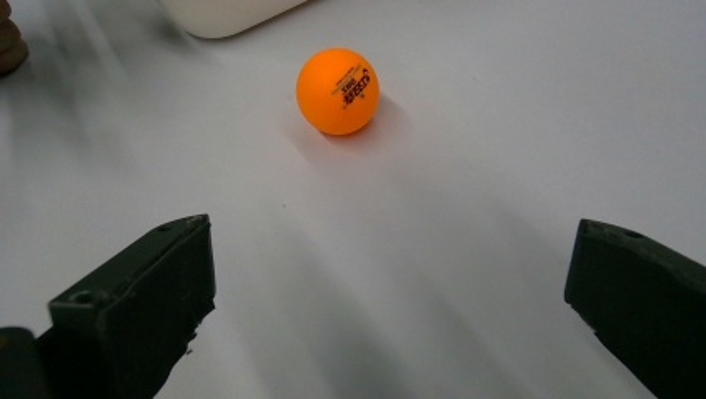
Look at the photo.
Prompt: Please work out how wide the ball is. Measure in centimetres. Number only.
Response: 3.8

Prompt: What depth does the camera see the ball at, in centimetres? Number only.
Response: 15.7

